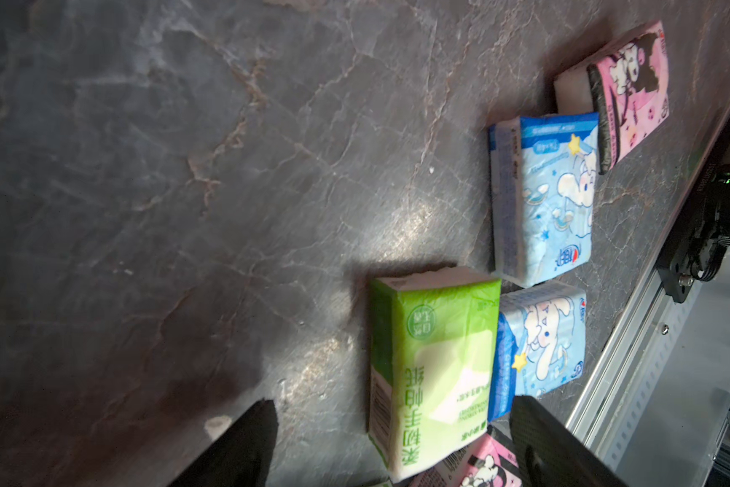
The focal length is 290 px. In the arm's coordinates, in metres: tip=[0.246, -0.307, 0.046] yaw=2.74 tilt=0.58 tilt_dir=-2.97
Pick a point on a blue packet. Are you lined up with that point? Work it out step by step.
Blue packet: pixel (539, 345)
Where the gripper would land: (355, 359)
Offset right in the image ≈ 0.088 m
Offset up in the image ≈ -0.004 m
Image right, in the arm's axes = (cos(yaw), sin(yaw)) = (cos(2.74), sin(2.74)) = (-0.920, 0.391)
Image up, in the arm's axes = (-sin(yaw), cos(yaw)) = (-0.391, -0.920)
Move = offset right × image right + offset up × image up = 0.088 × (-0.920, 0.391) + (-0.004) × (-0.391, -0.920) = (-0.079, 0.038) m
Target = tip + move = (0.246, -0.307) + (-0.079, 0.038) = (0.167, -0.269) m
Length of the move = √((-0.079)² + 0.038²) = 0.088 m
Lined up (within 0.02 m)? 0.088 ≥ 0.02, so no
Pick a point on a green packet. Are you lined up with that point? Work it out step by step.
Green packet: pixel (435, 373)
Where the gripper would land: (355, 359)
Offset right in the image ≈ 0.022 m
Offset up in the image ≈ 0.002 m
Image right, in the arm's axes = (cos(yaw), sin(yaw)) = (cos(2.74), sin(2.74)) = (-0.920, 0.391)
Image up, in the arm's axes = (-sin(yaw), cos(yaw)) = (-0.391, -0.920)
Move = offset right × image right + offset up × image up = 0.022 × (-0.920, 0.391) + 0.002 × (-0.391, -0.920) = (-0.021, 0.007) m
Target = tip + move = (0.246, -0.307) + (-0.021, 0.007) = (0.225, -0.300) m
Length of the move = √((-0.021)² + 0.007²) = 0.022 m
Lined up (within 0.02 m)? 0.022 ≥ 0.02, so no
